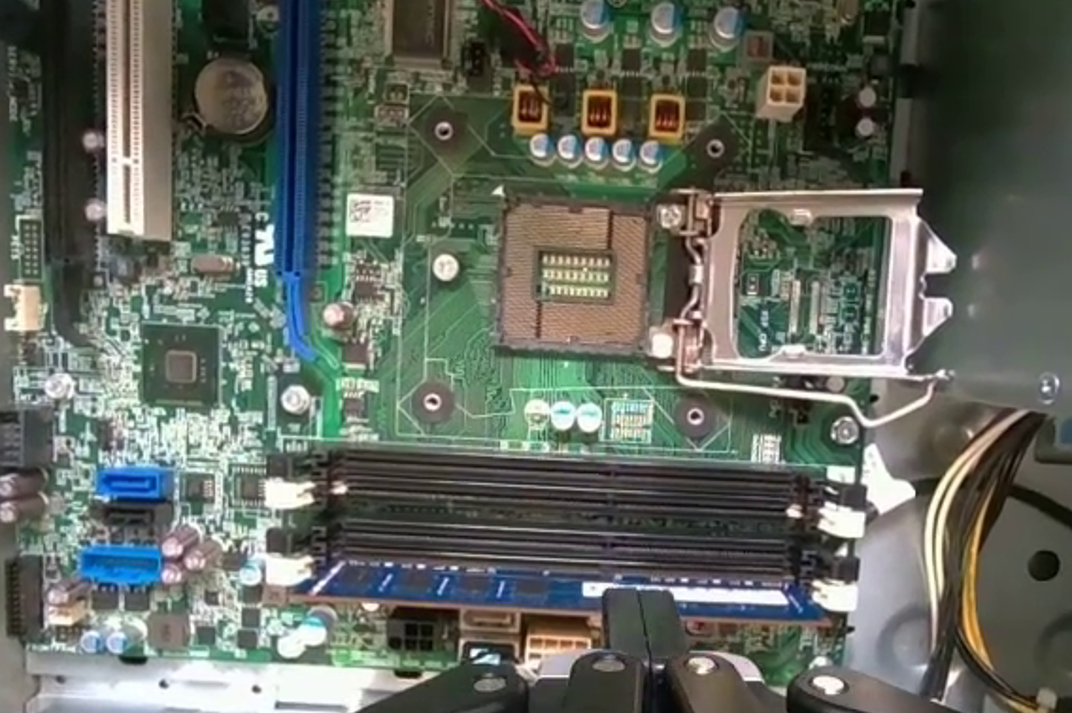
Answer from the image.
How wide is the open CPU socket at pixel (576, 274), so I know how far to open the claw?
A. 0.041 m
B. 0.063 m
A

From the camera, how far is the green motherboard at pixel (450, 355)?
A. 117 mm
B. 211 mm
B

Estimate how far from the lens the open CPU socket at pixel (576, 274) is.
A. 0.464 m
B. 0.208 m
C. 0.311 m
B

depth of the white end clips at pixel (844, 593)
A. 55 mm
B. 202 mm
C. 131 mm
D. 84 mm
B

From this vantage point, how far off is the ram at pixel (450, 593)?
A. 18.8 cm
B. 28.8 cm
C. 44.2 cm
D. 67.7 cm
A

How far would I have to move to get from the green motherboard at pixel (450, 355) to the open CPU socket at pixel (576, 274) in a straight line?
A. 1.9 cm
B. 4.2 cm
B

